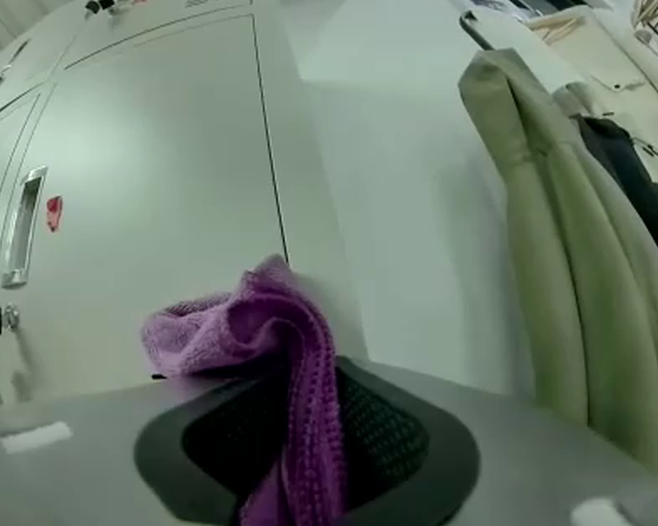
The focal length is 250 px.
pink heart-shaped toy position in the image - not in view
depth to the cloth at column 313, row 401 - 4 inches
depth of point column 534, row 329 - 17 inches
measured depth of point column 462, row 81 - 19 inches
the door at column 139, row 198 z-depth - 5 inches
